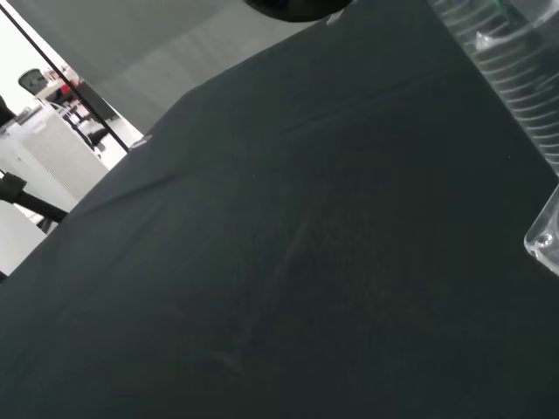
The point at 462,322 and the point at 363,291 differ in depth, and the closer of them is the point at 462,322.
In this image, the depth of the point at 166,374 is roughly 0.30 metres.
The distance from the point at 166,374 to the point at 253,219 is 0.13 metres.
